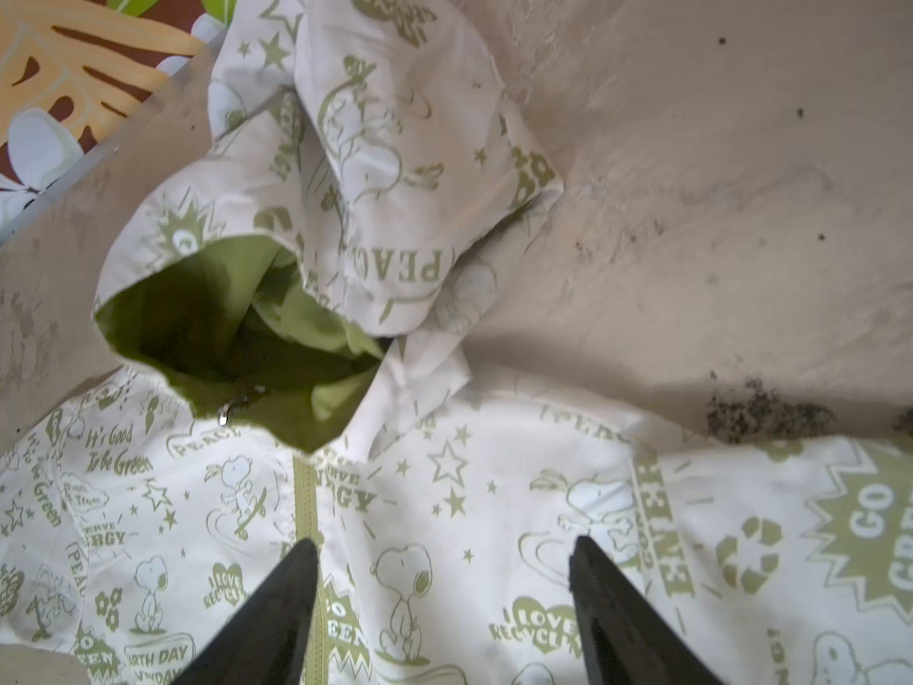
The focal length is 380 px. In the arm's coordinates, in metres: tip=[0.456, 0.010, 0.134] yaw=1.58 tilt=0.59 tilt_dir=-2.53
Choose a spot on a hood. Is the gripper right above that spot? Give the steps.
Hood: at (304, 272)
Going straight down, the gripper lands at: (520, 449)
Offset right in the picture ≈ -0.089 m
Offset up in the picture ≈ 0.082 m
Picture right, in the arm's axes = (cos(yaw), sin(yaw)) = (cos(1.58), sin(1.58)) = (-0.009, 1.000)
Picture up, in the arm's axes = (-sin(yaw), cos(yaw)) = (-1.000, -0.009)
Move = offset right · picture right + offset up · picture up = -0.089 · (-0.009, 1.000) + 0.082 · (-1.000, -0.009) = (-0.081, -0.090) m
Goal = tip + move = (0.456, 0.010) + (-0.081, -0.090) = (0.375, -0.080) m
Distance to move = √((-0.081)² + (-0.090)²) = 0.121 m
Lined up (within 0.02 m)? 0.121 ≥ 0.02, so no
